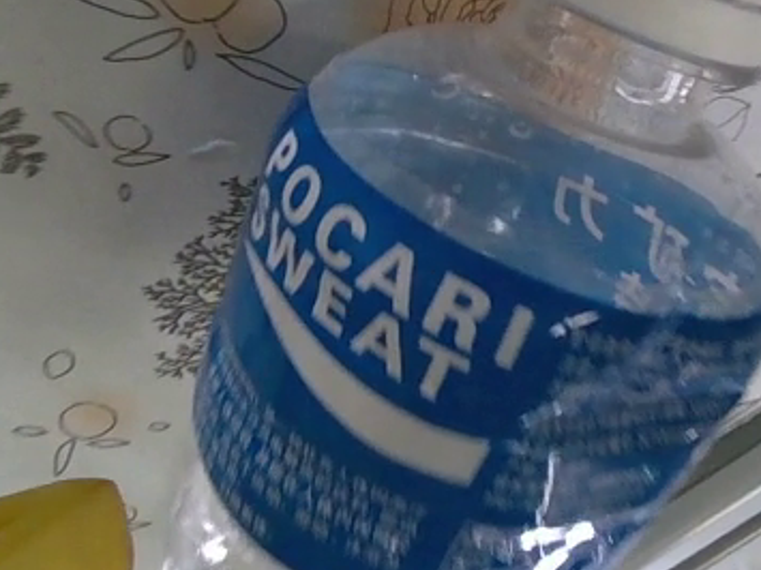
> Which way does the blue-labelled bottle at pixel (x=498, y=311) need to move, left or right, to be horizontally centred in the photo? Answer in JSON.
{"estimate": "left"}
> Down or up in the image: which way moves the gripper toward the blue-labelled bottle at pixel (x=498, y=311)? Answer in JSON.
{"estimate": "up"}
